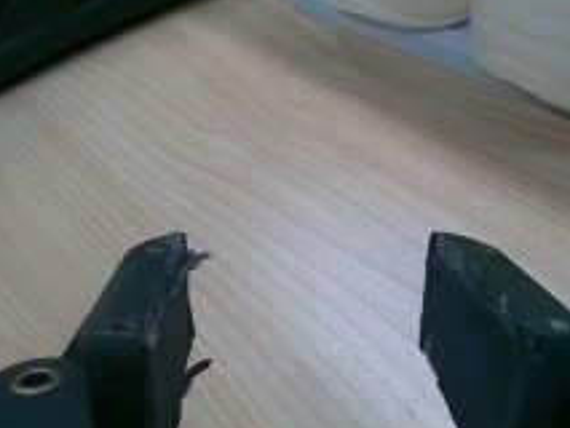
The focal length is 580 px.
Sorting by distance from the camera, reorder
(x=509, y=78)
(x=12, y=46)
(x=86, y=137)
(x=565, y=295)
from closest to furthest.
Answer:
(x=565, y=295)
(x=509, y=78)
(x=86, y=137)
(x=12, y=46)

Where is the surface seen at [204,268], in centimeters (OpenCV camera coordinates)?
(-3.1, 2.1, 22.4)

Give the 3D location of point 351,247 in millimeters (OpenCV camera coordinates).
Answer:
(24, 12, 211)

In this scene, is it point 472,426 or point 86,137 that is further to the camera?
point 86,137

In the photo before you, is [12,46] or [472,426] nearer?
[472,426]

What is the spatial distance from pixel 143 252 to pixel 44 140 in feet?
0.777

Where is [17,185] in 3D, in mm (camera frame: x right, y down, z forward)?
(-135, -14, 289)

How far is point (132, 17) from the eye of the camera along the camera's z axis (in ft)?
1.111

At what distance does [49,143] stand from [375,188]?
178 mm

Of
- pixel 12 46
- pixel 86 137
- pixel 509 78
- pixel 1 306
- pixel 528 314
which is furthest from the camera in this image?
pixel 12 46

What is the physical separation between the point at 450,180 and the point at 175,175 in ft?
0.387

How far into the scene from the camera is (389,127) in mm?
240

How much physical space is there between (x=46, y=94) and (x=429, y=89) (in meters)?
0.213

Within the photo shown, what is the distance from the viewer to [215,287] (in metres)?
0.218

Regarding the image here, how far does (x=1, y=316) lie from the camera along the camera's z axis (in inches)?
9.48

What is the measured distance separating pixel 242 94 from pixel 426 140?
94 millimetres

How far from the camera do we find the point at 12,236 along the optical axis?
0.879 ft

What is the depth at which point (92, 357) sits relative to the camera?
0.071 metres

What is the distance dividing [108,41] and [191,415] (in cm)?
23.8

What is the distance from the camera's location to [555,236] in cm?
19.1

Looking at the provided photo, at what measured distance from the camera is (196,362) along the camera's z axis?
0.202m

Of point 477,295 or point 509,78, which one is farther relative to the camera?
point 509,78

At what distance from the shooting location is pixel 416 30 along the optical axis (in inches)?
9.91
